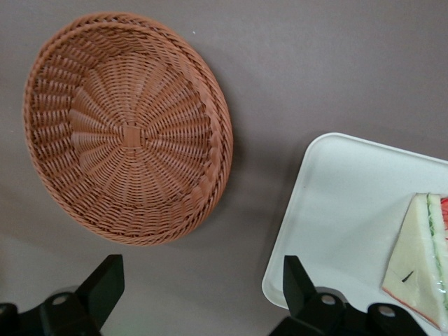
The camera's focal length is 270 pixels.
### Where the tray @ <355, 187> currently is, that's where the round reddish-brown basket @ <129, 139> should go; what's the move in the camera's left/right, up/down and forward/back directions?
Right: 30.1 centimeters, then down: 6.5 centimeters, then back: 3.6 centimeters.

### Is the round reddish-brown basket @ <129, 139> too wide relative to a 20 centimeters gripper opening? True or false?
True.

